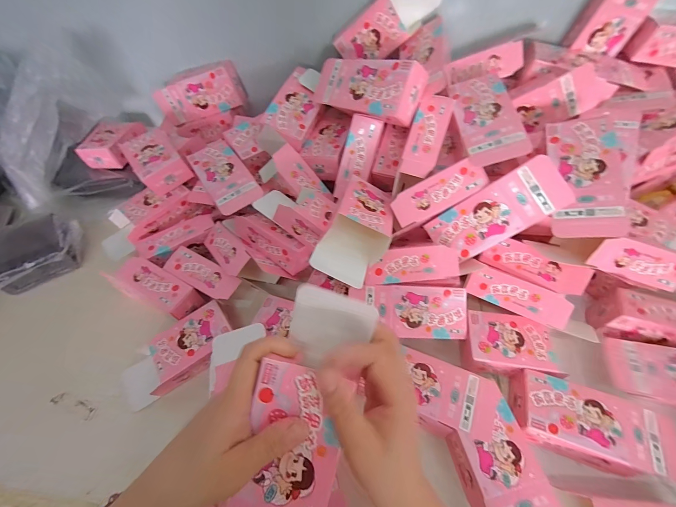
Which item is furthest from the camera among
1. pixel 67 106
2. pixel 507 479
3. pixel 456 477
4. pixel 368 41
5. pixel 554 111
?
pixel 67 106

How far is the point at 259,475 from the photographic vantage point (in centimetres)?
21.8

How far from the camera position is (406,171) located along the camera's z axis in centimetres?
39.9

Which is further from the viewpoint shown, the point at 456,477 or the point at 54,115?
the point at 54,115

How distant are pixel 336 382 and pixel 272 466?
86 millimetres

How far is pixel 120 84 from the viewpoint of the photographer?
0.62m

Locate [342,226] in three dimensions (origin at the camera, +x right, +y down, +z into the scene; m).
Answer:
(0.006, -0.032, 0.355)

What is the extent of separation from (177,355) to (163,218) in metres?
0.24

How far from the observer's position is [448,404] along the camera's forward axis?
35.5cm

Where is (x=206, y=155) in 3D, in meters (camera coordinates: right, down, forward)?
(-0.224, -0.168, 0.506)

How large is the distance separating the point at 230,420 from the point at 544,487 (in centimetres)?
33.0

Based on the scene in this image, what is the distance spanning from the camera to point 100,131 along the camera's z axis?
608mm

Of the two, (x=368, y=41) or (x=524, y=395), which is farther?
(x=368, y=41)

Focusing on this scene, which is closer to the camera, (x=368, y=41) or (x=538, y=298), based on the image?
(x=538, y=298)

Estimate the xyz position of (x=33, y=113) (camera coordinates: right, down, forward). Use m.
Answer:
(-0.493, -0.227, 0.480)

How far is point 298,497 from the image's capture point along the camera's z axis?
0.698 feet

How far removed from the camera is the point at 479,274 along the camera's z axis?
0.43m

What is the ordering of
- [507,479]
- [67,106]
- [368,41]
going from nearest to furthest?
[507,479]
[368,41]
[67,106]

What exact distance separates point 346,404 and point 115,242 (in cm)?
51.6

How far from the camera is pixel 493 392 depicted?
36.0 cm

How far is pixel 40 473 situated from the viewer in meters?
0.38

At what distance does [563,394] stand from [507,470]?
0.382 feet
